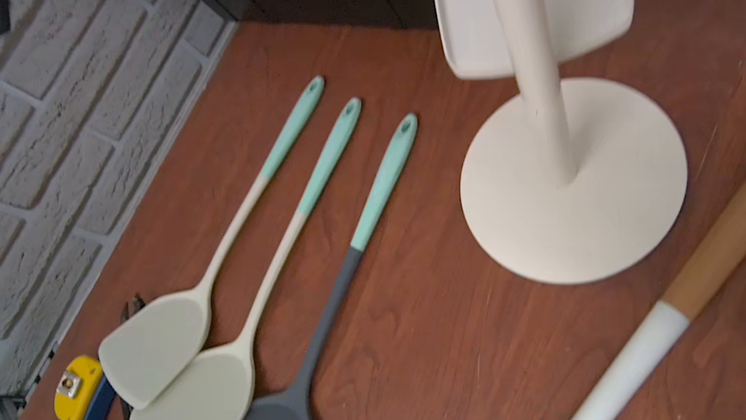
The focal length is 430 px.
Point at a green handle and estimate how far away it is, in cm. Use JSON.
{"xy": [404, 137], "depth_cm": 35.3}
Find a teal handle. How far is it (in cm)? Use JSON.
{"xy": [309, 97], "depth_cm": 42.4}
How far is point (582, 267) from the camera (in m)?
0.264
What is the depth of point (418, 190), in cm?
34.1
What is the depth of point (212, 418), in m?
0.326
